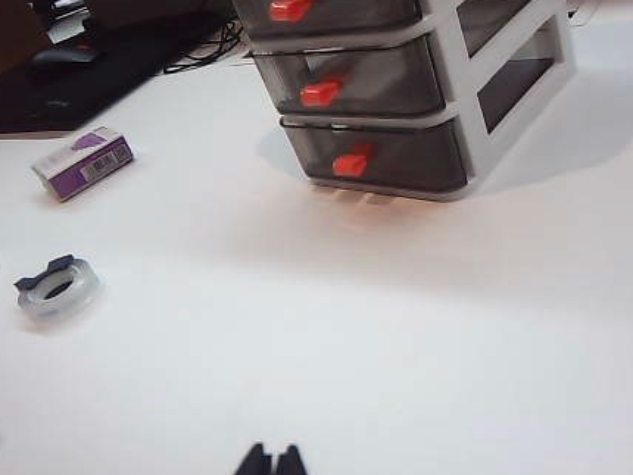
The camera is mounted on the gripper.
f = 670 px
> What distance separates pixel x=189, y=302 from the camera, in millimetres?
about 397 mm
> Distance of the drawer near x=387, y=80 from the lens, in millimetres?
about 354 mm
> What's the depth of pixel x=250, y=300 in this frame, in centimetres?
about 37.8 cm
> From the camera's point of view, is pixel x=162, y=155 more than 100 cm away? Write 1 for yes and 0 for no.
0
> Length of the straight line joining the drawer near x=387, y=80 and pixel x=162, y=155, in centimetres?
about 28.6 cm
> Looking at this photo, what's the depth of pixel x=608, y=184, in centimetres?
about 35.4 cm
